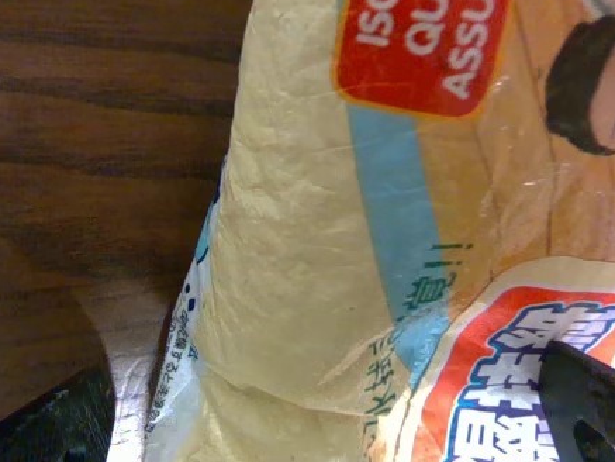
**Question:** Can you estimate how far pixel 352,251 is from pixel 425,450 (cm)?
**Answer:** 5.5

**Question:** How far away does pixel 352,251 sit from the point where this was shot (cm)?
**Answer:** 6.7

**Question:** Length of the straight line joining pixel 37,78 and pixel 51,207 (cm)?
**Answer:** 2.6

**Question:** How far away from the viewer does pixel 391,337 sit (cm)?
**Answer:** 7.3

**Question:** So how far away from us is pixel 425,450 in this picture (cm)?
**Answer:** 9.6

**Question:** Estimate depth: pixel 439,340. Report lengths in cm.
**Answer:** 8.1

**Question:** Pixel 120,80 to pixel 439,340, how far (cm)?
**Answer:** 8.1

